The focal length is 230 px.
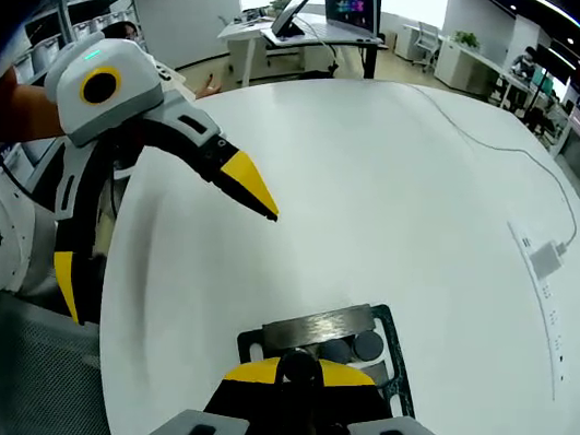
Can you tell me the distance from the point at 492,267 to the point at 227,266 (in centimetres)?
31.3

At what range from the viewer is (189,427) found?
0.126ft

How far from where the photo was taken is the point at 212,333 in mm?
183

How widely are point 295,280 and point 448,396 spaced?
7.71 inches

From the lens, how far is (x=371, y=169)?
29.1 centimetres

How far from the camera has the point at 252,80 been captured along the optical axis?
7.767ft

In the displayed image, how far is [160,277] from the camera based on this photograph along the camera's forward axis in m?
0.218

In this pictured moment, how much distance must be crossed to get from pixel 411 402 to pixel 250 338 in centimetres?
15.6

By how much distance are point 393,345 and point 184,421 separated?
18.0cm

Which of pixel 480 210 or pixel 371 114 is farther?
pixel 371 114

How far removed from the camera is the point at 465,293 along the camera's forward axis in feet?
0.614

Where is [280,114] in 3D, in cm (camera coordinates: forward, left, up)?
(38.3, 1.8, 18.4)

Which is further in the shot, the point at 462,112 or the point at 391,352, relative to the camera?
the point at 462,112

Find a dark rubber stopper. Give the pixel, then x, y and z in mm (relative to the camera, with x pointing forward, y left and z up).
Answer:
(299, 363), at (107, -5, -78)

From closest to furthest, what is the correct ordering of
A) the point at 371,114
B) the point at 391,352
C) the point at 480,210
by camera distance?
the point at 391,352 → the point at 480,210 → the point at 371,114

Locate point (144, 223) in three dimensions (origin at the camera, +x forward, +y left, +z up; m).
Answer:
(0.263, 0.191, -0.002)

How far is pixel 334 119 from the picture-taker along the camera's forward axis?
0.365 meters

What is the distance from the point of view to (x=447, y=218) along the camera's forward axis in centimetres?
24.3
